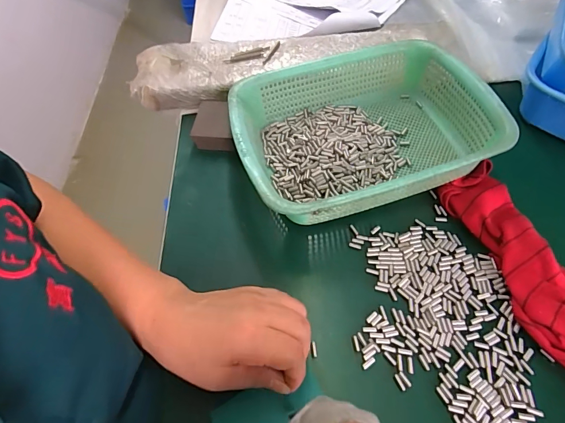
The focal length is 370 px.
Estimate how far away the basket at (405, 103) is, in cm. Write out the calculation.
Edges: (241, 163), (500, 99)
Physical size ~ 32.8 cm
Size in the image = sqrt((500 - 241)**2 + (163 - 99)**2) = 267 px
Distance from the camera = focal length * physical size / size in the image = 370 * 32.8 / 267 = 45.5 cm
